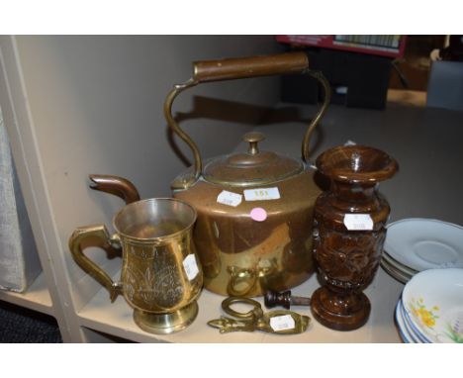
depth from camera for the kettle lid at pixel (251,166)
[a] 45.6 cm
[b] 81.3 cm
b
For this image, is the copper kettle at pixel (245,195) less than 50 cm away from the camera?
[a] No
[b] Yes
a
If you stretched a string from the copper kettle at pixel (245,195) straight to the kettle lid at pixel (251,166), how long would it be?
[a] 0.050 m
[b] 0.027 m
a
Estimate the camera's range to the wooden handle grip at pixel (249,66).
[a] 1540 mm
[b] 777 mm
b
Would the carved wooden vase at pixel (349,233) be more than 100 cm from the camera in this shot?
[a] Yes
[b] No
b
